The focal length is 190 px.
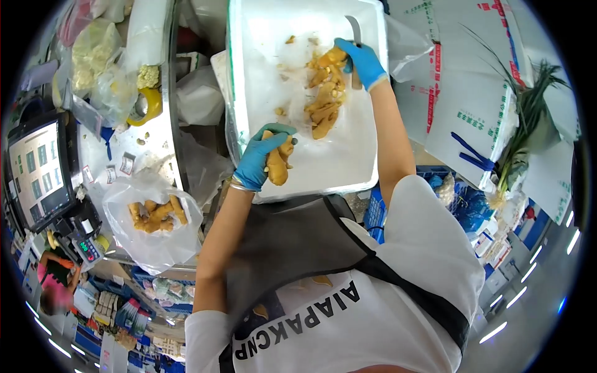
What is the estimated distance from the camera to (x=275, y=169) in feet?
1.232

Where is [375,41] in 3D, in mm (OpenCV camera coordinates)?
(194, -344, 334)

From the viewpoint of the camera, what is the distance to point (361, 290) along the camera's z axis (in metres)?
0.173

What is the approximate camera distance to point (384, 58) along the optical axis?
34.6 cm

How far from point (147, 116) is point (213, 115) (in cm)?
32.3

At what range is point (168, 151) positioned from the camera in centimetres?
45.9

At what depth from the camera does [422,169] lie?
1.592 metres

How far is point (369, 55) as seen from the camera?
12.06 inches

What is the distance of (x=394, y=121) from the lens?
0.327 meters

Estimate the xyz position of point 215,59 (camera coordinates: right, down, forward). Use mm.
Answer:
(-249, -392, 469)

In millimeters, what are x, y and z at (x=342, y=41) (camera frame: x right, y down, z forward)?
(100, -303, 310)

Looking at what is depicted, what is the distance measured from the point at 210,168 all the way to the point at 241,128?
518 mm

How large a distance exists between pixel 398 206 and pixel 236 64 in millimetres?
388

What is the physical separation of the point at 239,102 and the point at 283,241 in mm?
280

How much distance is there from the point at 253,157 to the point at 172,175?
322 millimetres

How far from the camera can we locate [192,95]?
1.596 ft

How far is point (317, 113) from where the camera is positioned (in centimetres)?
55.2

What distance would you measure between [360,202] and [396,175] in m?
1.484
